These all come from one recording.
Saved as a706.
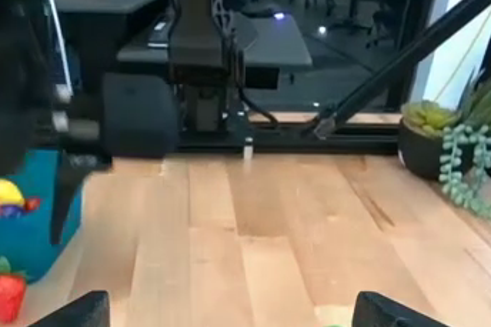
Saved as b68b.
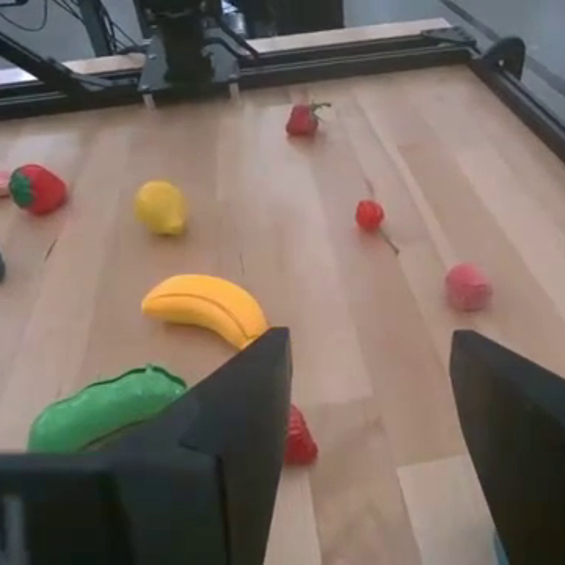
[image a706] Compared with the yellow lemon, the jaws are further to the right in the image.
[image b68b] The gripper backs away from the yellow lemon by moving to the right.
